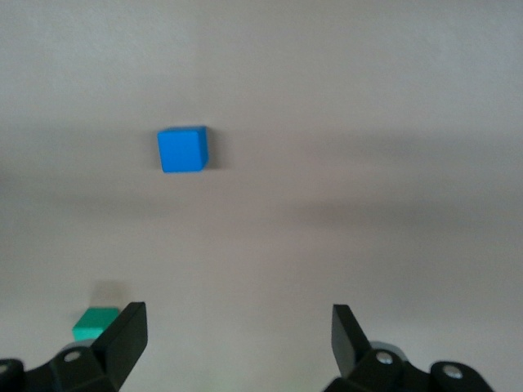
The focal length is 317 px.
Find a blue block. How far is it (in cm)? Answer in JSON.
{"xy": [182, 149], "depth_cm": 37.1}
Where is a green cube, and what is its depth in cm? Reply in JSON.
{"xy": [97, 324], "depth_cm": 48.6}
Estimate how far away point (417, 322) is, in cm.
52.4
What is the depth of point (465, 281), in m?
0.49
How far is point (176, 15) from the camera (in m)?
0.37
